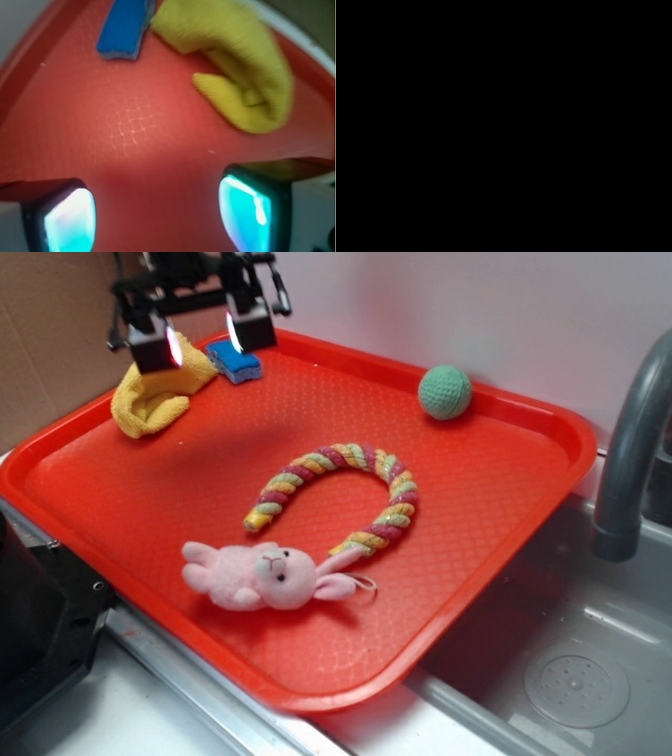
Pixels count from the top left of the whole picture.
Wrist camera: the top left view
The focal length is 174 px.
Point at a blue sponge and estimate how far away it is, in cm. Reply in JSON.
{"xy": [125, 29], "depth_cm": 13.1}
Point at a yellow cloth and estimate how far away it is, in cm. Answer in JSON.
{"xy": [244, 79], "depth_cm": 12.3}
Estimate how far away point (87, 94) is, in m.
0.135
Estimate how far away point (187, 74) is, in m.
0.142
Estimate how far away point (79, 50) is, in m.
0.139
